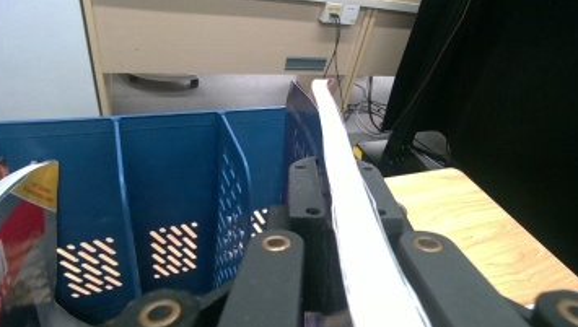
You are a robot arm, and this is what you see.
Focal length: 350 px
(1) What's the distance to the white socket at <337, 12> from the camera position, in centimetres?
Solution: I'd estimate 157.9 cm.
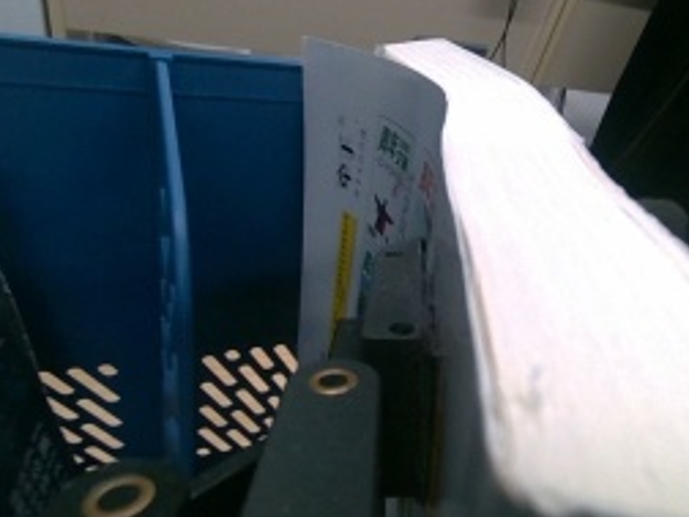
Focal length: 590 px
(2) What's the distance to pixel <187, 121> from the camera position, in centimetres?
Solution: I'd estimate 18.8 cm.
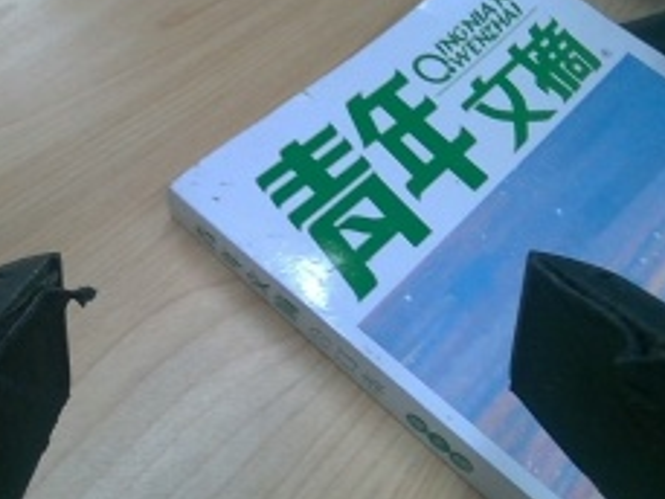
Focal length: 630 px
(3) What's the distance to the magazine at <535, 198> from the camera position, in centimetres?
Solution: I'd estimate 22.1 cm.
